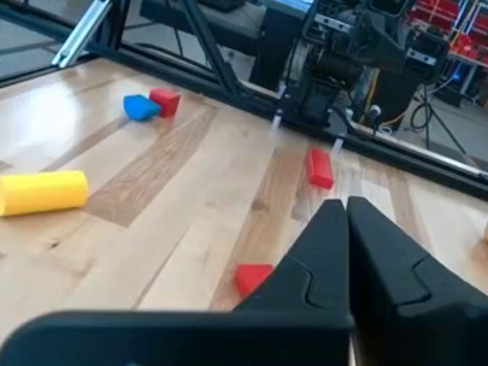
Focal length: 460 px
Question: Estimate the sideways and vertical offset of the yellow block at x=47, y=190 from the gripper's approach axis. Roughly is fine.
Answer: left: 0.20 metres, down: 0.10 metres

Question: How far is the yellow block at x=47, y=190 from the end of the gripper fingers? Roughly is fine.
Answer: 0.32 metres

